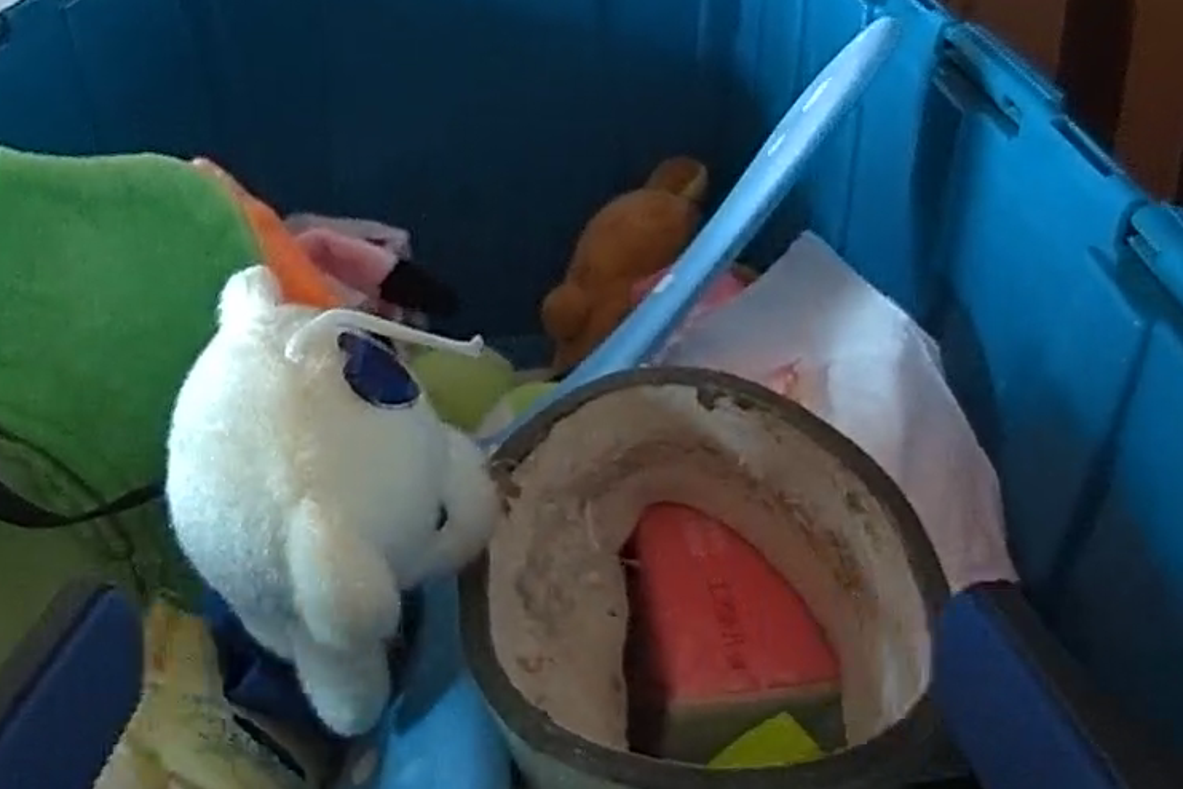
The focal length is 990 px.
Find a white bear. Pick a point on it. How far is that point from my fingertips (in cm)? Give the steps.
Where the fingertips would meet: at (550, 572), depth ~ 12.9 cm
White bear: at (307, 475), depth ~ 12.9 cm
Ahead = object depth - fingertip depth = 12.9 - 12.9 = 0.0 cm
Right of the fingertips ~ -3.3 cm
Down from the fingertips ~ -1.3 cm
Total distance = sqrt(ahead**2 + right**2 + down**2) = sqrt(0.0**2 + (-3.3)**2 + (-1.3)**2) = 3.5 cm
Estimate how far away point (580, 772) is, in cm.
12.3
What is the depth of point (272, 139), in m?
0.613
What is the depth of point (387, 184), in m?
0.624
